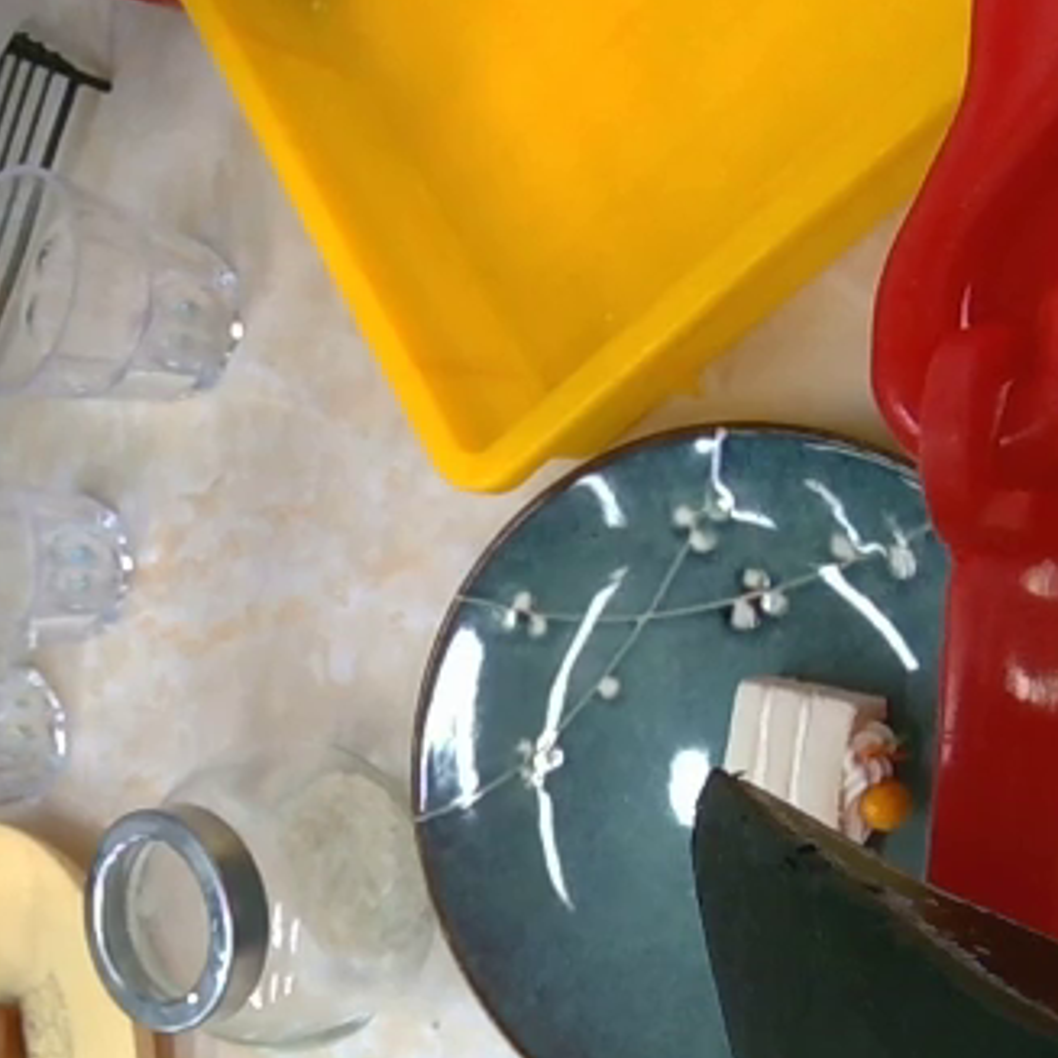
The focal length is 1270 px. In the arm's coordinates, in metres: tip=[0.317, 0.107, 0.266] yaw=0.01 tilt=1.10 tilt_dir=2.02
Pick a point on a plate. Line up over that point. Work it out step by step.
Plate: at (603, 635)
Spot straight below the gripper: (901, 755)
Error right in the image: about -0.093 m
Error up in the image: about 0.035 m
Image right, in the arm's axes = (cos(yaw), sin(yaw)) = (cos(0.01), sin(0.01)) = (1.000, 0.010)
Image up, in the arm's axes = (-sin(yaw), cos(yaw)) = (-0.010, 1.000)
Move = error right * image right + error up * image up = -0.093 * (1.000, 0.010) + 0.035 * (-0.010, 1.000) = (-0.093, 0.034) m
Goal = tip + move = (0.317, 0.107) + (-0.093, 0.034) = (0.224, 0.141) m
Length of the move = sqrt((-0.093)^2 + 0.034^2) = 0.099 m
Lined up before the move (within 0.02 m)? 0.099 >= 0.02, so no
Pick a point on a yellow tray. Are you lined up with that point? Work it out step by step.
Yellow tray: at (584, 95)
Spot straight below the gripper: (901, 755)
Error right in the image: about -0.098 m
Error up in the image: about 0.211 m
Image right, in the arm's axes = (cos(yaw), sin(yaw)) = (cos(0.01), sin(0.01)) = (1.000, 0.010)
Image up, in the arm's axes = (-sin(yaw), cos(yaw)) = (-0.010, 1.000)
Move = error right * image right + error up * image up = -0.098 * (1.000, 0.010) + 0.211 * (-0.010, 1.000) = (-0.100, 0.210) m
Goal = tip + move = (0.317, 0.107) + (-0.100, 0.210) = (0.217, 0.317) m
Length of the move = sqrt((-0.100)^2 + 0.210^2) = 0.233 m
Lined up (within 0.02 m)? 0.233 >= 0.02, so no
